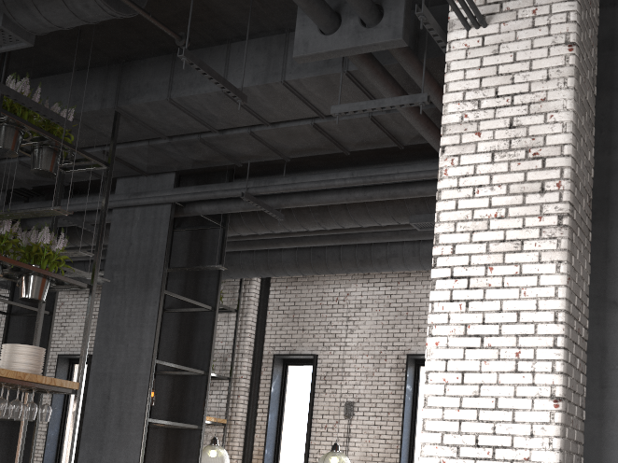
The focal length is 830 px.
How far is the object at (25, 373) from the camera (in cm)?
687.8
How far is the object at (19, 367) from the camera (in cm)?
688.2
